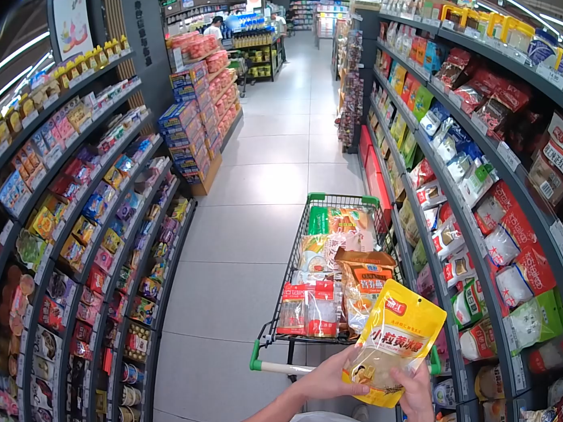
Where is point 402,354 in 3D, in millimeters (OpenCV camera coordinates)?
(215, 262, 356)

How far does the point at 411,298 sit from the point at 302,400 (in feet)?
0.927

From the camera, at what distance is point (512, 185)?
42.8cm

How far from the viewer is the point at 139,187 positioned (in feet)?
5.202

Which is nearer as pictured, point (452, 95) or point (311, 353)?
point (452, 95)

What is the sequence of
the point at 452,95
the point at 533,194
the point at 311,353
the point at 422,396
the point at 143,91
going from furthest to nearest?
the point at 143,91, the point at 311,353, the point at 452,95, the point at 533,194, the point at 422,396

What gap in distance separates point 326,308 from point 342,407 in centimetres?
91.4

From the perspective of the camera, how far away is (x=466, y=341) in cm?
59.7

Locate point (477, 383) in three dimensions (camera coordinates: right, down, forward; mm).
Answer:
(684, 618, 507)

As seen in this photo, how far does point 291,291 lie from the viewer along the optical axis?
0.806 m

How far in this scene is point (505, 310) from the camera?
1.402 feet

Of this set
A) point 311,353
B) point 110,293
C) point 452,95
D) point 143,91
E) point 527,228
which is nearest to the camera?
point 527,228

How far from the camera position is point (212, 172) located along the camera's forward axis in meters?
2.476

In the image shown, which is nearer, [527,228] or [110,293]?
[527,228]

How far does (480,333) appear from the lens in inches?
21.44

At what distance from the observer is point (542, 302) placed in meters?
0.311

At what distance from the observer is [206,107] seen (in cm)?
214.3

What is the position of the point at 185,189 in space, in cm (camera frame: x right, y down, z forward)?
(-86.8, -20.3, 210.2)

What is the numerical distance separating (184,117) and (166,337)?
172.4cm

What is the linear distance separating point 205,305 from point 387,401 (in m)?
1.577

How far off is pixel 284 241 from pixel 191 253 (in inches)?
30.95

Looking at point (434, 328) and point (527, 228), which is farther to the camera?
point (527, 228)

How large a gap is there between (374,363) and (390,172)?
59.81 inches
